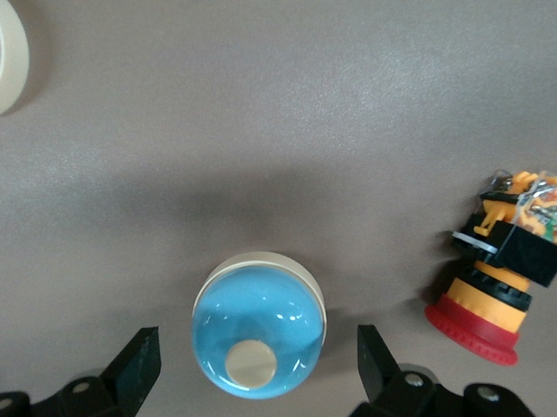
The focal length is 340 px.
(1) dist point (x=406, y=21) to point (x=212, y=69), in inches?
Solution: about 3.3 in
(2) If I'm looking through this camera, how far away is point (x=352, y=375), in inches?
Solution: about 6.7 in
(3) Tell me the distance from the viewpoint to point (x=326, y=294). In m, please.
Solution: about 0.163 m
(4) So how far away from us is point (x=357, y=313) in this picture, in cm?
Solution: about 16.4 cm
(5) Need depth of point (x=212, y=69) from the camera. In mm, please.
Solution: about 146 mm
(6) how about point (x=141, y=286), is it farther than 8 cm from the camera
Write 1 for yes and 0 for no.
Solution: 1
